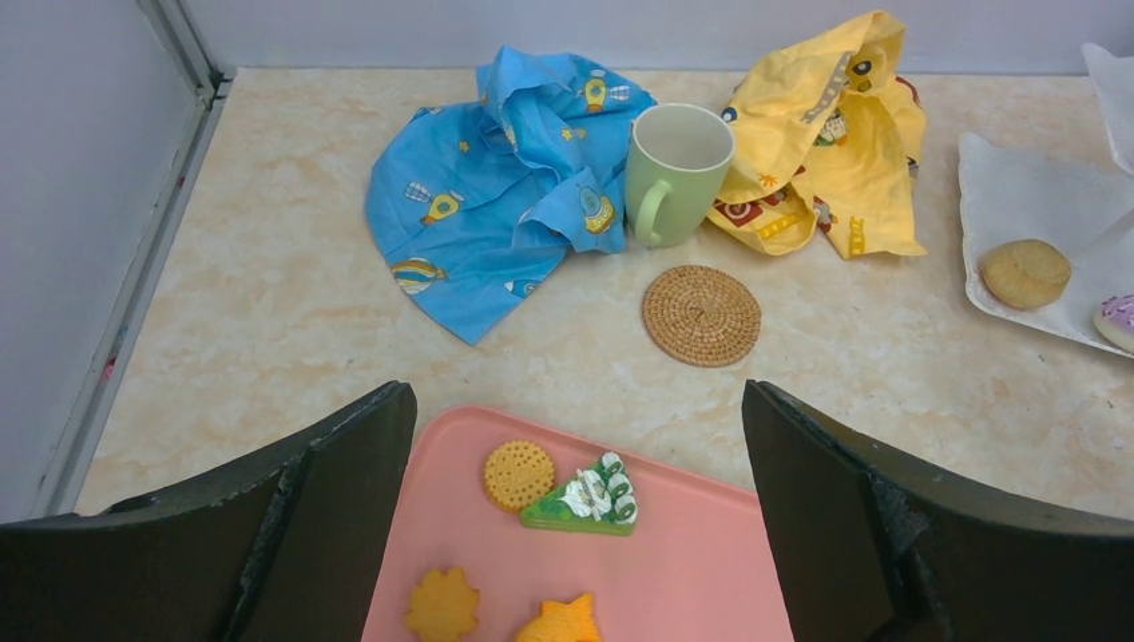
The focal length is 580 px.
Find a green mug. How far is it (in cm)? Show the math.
Position in the image: (682, 143)
Edges: (670, 244), (687, 105)
Size in pixels = √((687 - 670)² + (244 - 105)²) = 140 px
Real size ≈ 11.5 cm
Distance = focal length · real size / size in pixels = 580 · 11.5 / 140 = 47.6 cm
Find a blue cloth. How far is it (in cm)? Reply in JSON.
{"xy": [494, 197], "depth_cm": 51.7}
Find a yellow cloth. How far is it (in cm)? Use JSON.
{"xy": [824, 114], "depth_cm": 50.8}
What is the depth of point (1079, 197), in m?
0.583
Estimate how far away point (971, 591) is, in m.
0.062
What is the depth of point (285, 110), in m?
0.589
